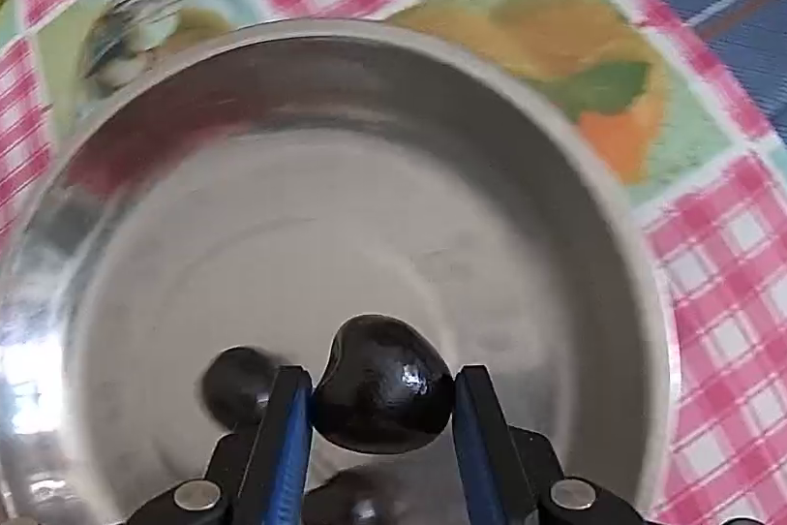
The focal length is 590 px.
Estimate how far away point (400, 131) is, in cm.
20.1
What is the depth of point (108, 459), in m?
0.197
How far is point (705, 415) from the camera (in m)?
0.158
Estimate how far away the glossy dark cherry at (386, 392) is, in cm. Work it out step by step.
Actual size ≈ 2.7 cm
Edge pixels: (364, 451), (411, 327)
Apparent size = √((411 - 364)² + (451 - 327)²) = 133 px
Distance from the camera = focal length · actual size / apparent size = 590 · 2.7 / 133 = 12.0 cm
